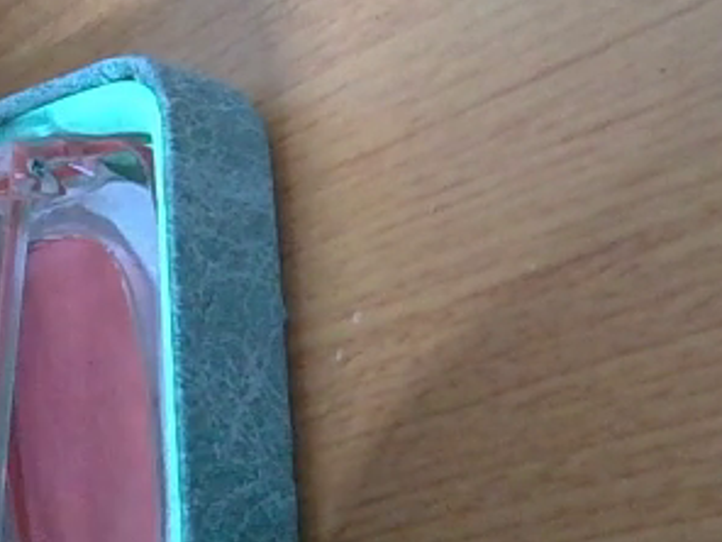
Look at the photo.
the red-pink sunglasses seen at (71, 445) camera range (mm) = 116
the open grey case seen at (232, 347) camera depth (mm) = 95
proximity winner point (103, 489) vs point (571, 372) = point (571, 372)
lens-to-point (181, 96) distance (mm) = 94
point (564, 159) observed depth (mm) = 87
